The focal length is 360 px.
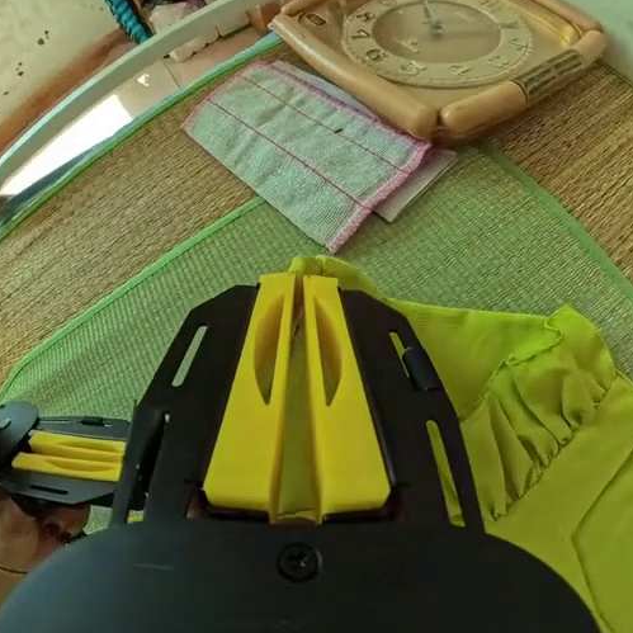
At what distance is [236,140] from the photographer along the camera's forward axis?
0.504 m

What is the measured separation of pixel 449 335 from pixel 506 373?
77 mm

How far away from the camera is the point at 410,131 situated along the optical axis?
0.387 m

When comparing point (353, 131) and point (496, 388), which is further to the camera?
point (353, 131)

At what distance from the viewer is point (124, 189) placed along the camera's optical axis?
54.9 centimetres

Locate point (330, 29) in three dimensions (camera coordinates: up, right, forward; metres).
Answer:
(0.491, 0.030, 0.492)

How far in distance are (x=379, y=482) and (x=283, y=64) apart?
0.686 metres

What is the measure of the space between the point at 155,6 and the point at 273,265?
7.577 feet

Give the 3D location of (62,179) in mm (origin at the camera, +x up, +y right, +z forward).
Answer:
(275, -525, 587)

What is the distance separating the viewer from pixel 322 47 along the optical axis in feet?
1.465

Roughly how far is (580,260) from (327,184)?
324 millimetres

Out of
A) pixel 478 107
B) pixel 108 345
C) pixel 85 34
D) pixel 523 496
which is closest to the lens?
pixel 523 496

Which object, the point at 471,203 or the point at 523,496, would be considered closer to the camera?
the point at 523,496

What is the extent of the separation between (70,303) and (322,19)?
2.153 ft

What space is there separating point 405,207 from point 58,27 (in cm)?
340.3

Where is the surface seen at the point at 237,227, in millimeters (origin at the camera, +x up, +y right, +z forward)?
(121, -107, 469)

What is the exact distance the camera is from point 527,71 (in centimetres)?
34.6

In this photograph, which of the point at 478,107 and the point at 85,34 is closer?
the point at 478,107

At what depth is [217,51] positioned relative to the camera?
183.6 centimetres

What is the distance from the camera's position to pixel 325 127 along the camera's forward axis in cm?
47.5

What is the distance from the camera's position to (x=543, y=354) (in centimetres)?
27.5

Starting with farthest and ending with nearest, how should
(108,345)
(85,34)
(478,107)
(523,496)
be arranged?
(85,34)
(108,345)
(478,107)
(523,496)

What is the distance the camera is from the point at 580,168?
1.240 ft
